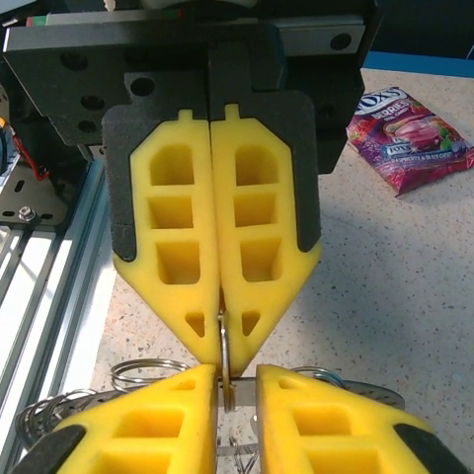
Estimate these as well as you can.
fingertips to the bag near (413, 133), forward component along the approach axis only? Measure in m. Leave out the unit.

0.374

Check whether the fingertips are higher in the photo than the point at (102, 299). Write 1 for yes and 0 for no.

0

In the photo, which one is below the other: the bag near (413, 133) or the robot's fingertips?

the robot's fingertips

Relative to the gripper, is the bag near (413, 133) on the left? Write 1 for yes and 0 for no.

0

